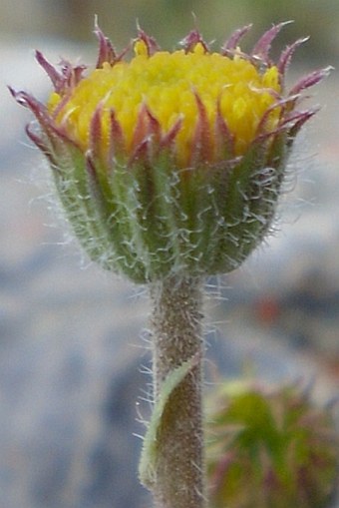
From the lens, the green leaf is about 7.0 cm away.
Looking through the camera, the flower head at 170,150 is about 6.6 cm away.
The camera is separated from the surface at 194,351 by 7.3 cm.
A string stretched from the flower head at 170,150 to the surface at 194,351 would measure 1.2 cm.
